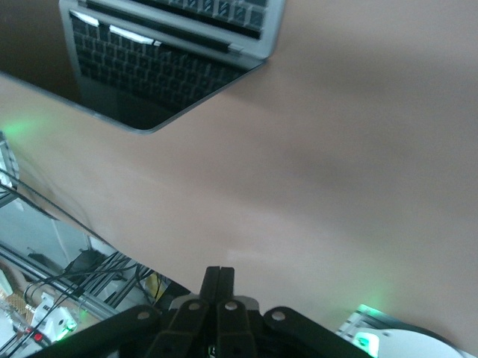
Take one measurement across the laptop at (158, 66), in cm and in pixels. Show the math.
Actual size ≈ 17.7 cm
Opposite edges: (72, 66), (260, 66)
Size in pixels = 260 - 72 = 188 px
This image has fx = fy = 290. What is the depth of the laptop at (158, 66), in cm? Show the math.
Distance from the camera = focal length * actual size / size in pixels = 290 * 17.7 / 188 = 27.3 cm
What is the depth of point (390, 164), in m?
0.323
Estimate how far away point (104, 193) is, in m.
0.606
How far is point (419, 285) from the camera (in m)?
0.399
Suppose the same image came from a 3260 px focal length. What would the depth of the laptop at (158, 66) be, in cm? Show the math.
Distance from the camera = focal length * actual size / size in pixels = 3260 * 17.7 / 188 = 306.9 cm
